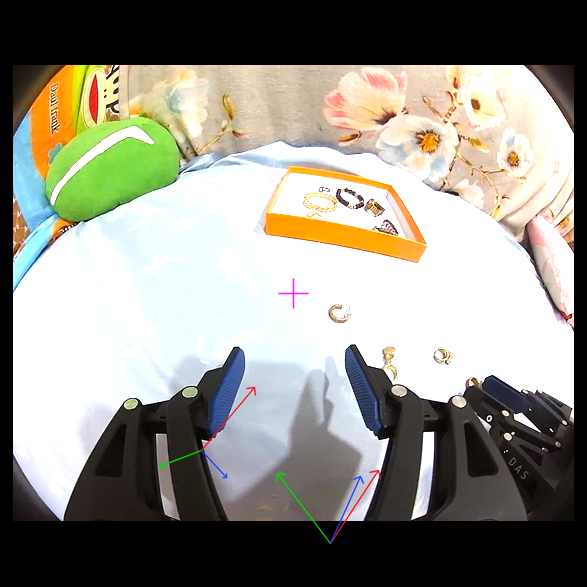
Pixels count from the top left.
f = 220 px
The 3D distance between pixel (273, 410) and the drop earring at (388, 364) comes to 9.1 cm.
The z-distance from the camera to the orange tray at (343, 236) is 24.4 cm.
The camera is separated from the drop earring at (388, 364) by 14.7 cm.
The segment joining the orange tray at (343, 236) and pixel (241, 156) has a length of 34.5 cm.
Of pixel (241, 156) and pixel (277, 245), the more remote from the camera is pixel (241, 156).
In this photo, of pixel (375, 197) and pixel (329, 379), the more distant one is pixel (375, 197).
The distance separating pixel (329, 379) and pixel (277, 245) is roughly 15.9 cm.
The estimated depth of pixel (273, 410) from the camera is 11.9 cm.
